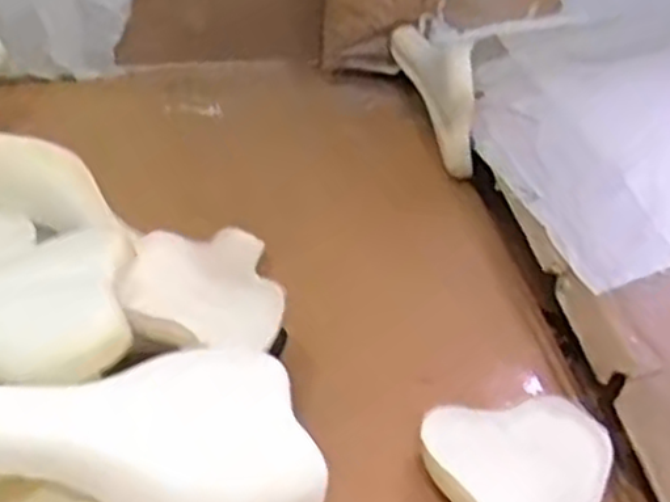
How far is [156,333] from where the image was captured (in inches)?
28.09

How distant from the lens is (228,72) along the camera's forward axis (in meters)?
1.199

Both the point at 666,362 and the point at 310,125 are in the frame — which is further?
the point at 310,125

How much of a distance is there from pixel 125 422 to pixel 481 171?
0.607 m

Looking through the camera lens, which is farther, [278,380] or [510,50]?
[510,50]

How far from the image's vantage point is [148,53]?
46.96 inches

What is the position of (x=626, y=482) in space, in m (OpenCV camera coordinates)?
(0.231, 0.184, 0.727)

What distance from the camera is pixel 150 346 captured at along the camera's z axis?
70.8 centimetres

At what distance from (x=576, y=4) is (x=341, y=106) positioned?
0.678 metres

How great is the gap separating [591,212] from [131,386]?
533 mm

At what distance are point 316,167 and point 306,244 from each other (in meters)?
0.139

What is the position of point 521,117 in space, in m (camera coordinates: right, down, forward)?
(0.204, -0.146, 1.028)

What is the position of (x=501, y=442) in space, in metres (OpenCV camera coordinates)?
(0.134, 0.154, 0.736)

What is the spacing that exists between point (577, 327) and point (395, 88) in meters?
0.490

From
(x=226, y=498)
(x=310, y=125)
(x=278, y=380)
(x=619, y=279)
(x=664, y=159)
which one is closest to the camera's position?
(x=226, y=498)

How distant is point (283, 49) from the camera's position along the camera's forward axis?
1.222 metres

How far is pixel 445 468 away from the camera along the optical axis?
0.685 meters

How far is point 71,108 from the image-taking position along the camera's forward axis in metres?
1.174

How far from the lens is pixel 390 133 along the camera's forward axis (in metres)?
1.130

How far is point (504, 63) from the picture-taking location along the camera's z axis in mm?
1107

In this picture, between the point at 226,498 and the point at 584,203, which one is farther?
the point at 584,203

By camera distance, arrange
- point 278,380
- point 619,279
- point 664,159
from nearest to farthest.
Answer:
point 278,380
point 619,279
point 664,159

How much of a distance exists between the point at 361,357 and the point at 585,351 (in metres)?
0.197
